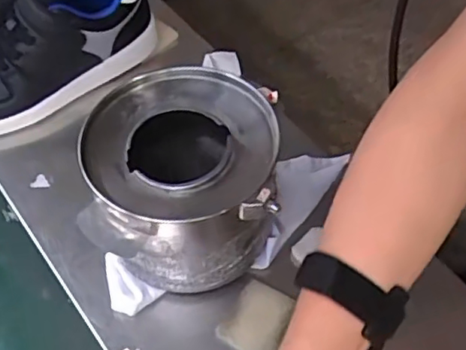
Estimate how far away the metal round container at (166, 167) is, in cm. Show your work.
Edges: (180, 66), (180, 295)
Physical size ≈ 18.1 cm
Size in pixels = 295 − 66 = 229 px
Focal length ≈ 580 px
Depth = focal length × physical size ÷ size in pixels = 580 × 18.1 ÷ 229 = 45.8 cm
